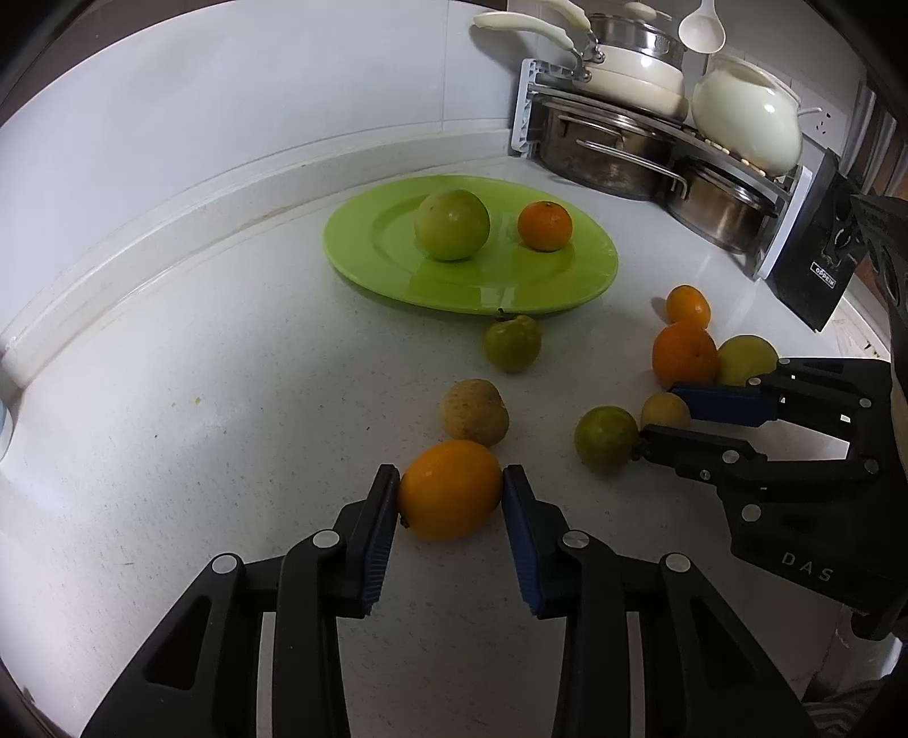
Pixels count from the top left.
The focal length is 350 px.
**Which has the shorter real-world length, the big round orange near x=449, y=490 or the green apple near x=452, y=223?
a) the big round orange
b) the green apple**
a

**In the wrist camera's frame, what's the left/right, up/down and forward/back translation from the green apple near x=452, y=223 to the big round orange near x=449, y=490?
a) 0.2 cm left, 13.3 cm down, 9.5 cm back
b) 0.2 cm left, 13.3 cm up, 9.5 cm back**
a

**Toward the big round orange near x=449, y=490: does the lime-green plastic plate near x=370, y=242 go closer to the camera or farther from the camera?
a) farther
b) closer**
b

